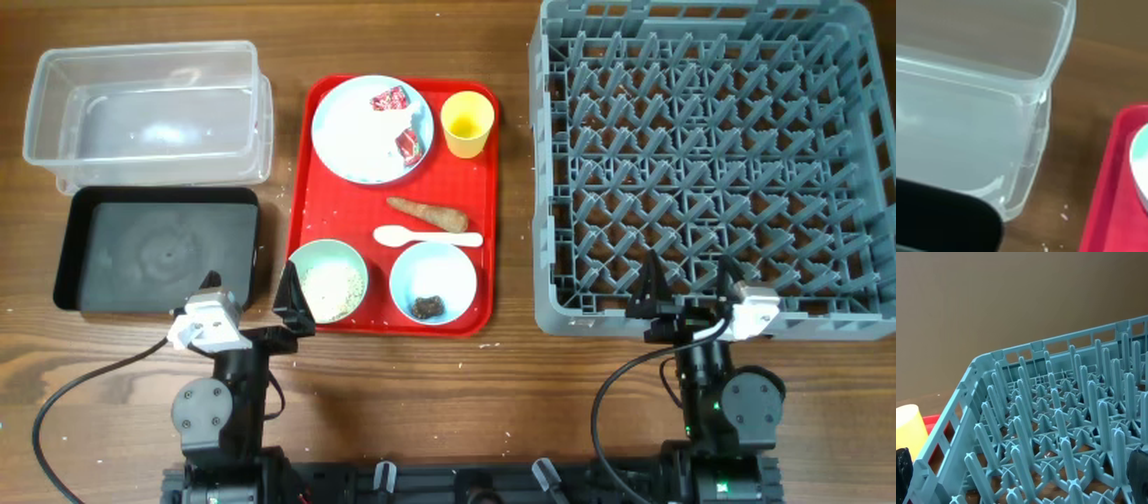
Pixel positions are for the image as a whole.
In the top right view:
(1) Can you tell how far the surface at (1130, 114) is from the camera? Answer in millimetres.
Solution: Around 460 millimetres.
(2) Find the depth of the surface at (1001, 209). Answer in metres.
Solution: Around 0.356 metres.
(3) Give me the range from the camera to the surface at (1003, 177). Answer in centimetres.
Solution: Around 37.3 centimetres.
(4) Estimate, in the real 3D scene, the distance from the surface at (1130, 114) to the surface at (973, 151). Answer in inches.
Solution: Around 6.5 inches.
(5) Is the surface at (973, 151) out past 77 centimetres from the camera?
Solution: Nope.
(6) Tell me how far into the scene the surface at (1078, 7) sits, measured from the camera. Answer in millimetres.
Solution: Around 599 millimetres.
